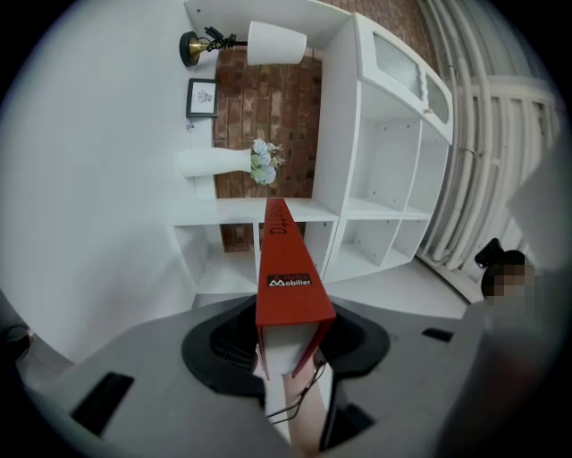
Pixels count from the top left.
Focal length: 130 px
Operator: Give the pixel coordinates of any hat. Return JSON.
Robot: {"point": null}
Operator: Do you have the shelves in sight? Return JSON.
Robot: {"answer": true}
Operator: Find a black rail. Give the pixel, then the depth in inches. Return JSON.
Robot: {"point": null, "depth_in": null}
